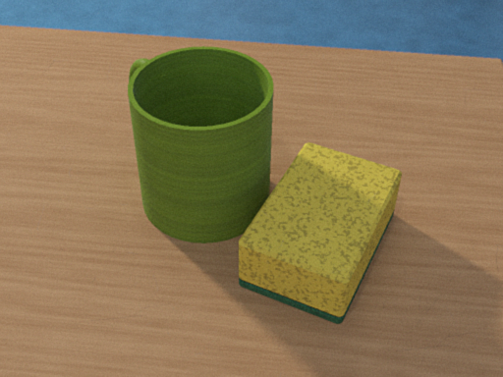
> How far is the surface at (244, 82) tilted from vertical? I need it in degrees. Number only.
0
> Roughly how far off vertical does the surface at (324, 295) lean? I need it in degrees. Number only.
0
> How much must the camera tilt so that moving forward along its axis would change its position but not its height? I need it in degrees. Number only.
43
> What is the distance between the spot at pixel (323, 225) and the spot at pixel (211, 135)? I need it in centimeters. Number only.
8.2
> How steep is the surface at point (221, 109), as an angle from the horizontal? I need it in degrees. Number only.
90
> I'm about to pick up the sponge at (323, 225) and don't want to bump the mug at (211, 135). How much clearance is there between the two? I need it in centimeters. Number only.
1.1
